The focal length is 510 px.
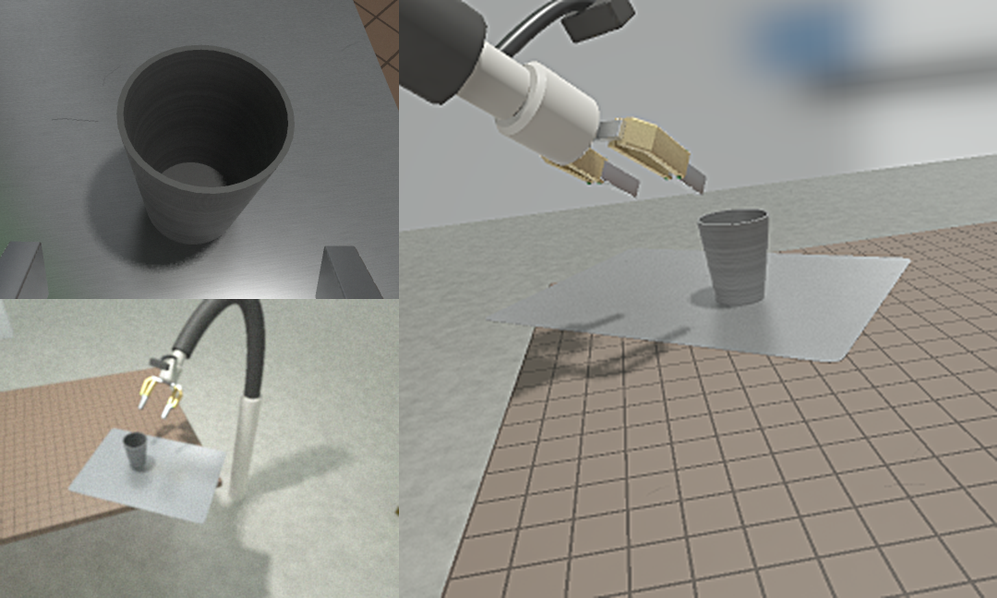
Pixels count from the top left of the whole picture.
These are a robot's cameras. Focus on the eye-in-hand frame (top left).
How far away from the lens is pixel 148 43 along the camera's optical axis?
380mm

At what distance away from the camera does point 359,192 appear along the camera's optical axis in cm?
33.1

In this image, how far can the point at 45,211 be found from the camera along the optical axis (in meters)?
0.306

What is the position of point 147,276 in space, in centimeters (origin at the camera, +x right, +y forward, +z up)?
(-3.0, 29.1, -7.3)

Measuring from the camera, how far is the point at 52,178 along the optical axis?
12.51 inches

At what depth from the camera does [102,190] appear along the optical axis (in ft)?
1.039

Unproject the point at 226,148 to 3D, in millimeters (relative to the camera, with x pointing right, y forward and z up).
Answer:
(16, 306, 1)

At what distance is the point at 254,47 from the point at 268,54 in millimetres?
12

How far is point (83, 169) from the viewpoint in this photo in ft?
1.059

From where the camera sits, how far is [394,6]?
424 millimetres

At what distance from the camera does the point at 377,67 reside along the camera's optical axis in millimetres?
387
